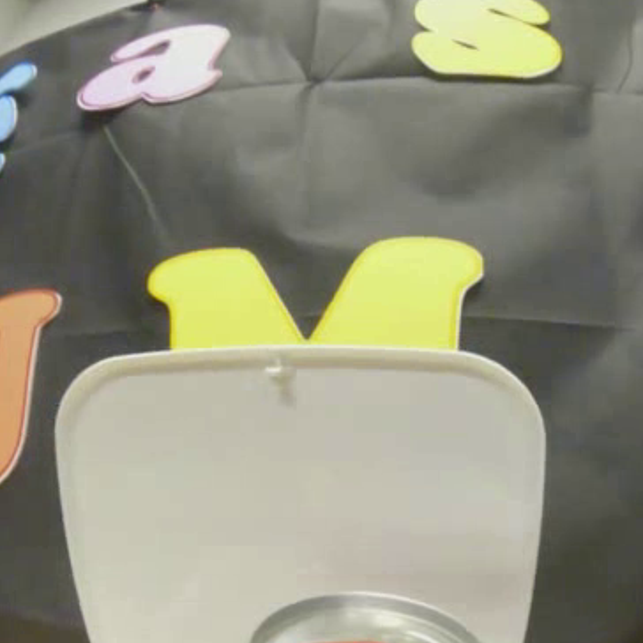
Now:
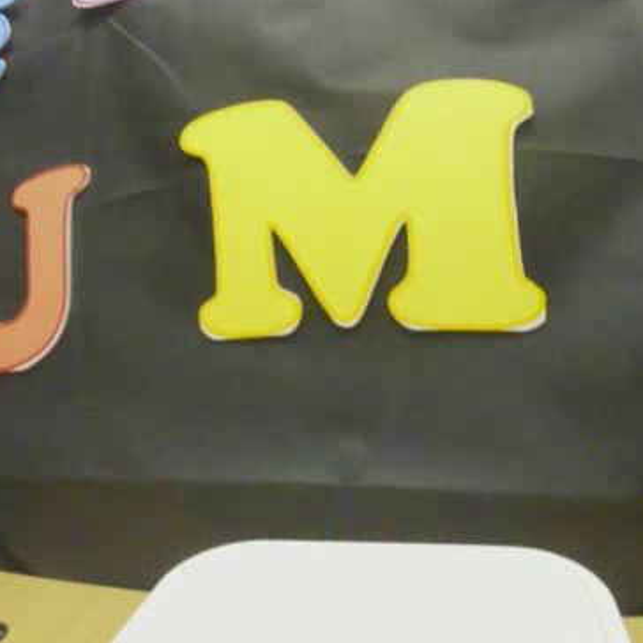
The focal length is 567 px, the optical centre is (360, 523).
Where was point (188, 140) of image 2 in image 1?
[155, 283]
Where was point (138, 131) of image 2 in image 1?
[112, 264]
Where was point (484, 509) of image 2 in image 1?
out of view
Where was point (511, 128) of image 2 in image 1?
[459, 294]
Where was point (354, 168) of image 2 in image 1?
[307, 332]
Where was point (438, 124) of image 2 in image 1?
[390, 293]
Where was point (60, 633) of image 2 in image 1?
out of view
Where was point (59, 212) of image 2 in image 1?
[26, 339]
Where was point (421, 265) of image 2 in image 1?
hidden
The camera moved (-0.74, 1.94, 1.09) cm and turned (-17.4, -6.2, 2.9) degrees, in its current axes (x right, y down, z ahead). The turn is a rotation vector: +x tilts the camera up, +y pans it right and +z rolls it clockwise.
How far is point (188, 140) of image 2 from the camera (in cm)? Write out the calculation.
Same point in image 1: (155, 283)
Lens distortion: too large to triangulate
Depth ≈ 44.0 cm
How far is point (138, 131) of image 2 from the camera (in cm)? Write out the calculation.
Same point in image 1: (112, 264)
Lens distortion: too large to triangulate
Depth ≈ 44.4 cm
